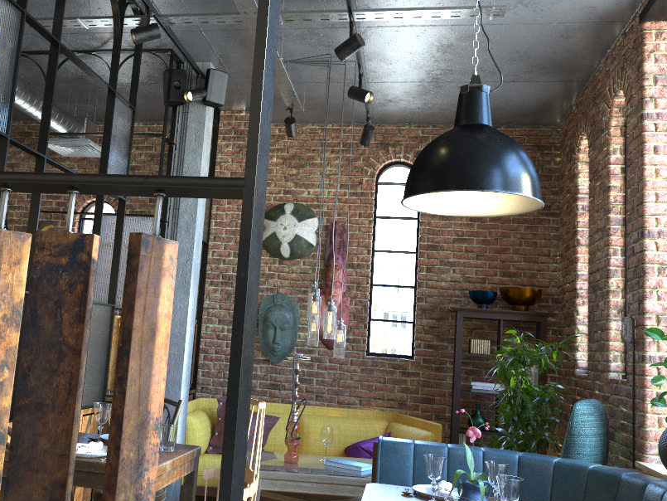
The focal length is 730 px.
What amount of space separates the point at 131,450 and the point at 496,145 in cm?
231

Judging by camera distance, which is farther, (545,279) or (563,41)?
(545,279)

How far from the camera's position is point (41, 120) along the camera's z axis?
11.3 ft

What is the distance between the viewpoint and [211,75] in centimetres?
520

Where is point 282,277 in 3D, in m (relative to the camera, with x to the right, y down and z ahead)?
(-0.46, 0.25, 6.67)

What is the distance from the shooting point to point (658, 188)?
13.7 feet

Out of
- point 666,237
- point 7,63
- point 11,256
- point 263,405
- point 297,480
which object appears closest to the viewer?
point 11,256

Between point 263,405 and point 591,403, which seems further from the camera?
point 591,403

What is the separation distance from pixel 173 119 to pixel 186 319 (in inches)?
59.4

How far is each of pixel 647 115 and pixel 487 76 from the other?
152 centimetres

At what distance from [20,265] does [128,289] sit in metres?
0.14

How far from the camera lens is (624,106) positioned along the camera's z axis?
4.90 meters

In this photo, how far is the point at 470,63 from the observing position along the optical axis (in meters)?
5.28

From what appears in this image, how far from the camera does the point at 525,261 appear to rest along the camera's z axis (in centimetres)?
648

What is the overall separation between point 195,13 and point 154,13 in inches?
9.8

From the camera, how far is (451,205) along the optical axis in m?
3.17

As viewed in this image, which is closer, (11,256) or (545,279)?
(11,256)

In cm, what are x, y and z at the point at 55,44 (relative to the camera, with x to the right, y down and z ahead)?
(-139, -103, 349)

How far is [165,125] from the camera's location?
510 centimetres

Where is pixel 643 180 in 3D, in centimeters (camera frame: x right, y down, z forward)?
(167, -39, 421)

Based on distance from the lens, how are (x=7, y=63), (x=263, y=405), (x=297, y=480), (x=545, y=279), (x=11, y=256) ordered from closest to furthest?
(x=11, y=256), (x=7, y=63), (x=263, y=405), (x=297, y=480), (x=545, y=279)

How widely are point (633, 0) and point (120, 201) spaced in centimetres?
320

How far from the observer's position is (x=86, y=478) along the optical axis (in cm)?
302
